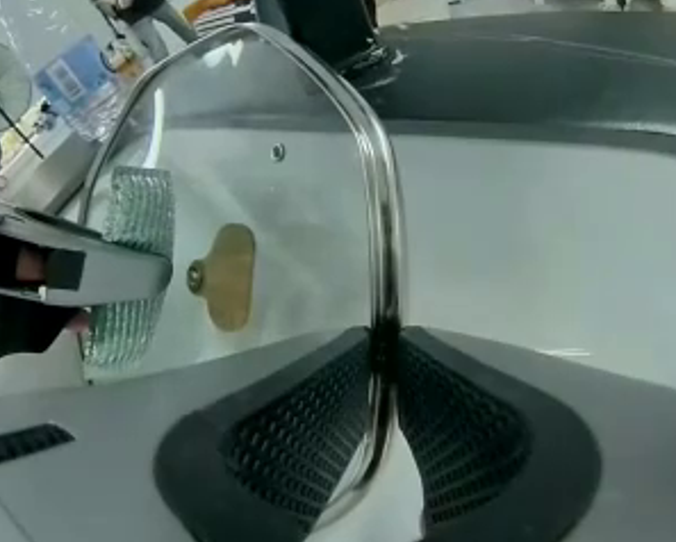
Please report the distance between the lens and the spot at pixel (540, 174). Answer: 10 cm
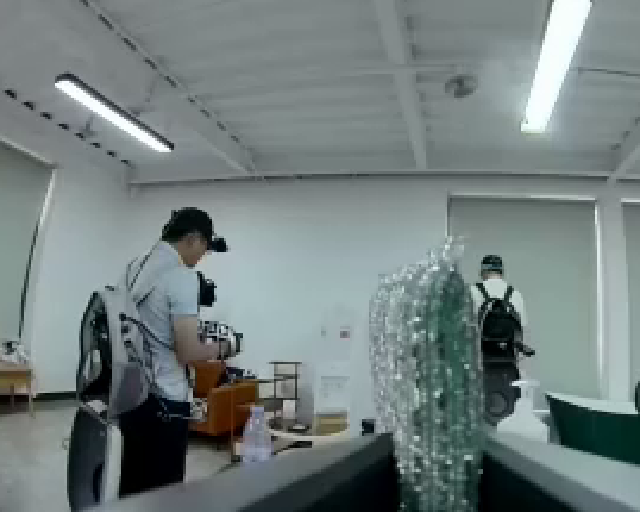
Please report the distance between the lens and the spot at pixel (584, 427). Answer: 195 cm
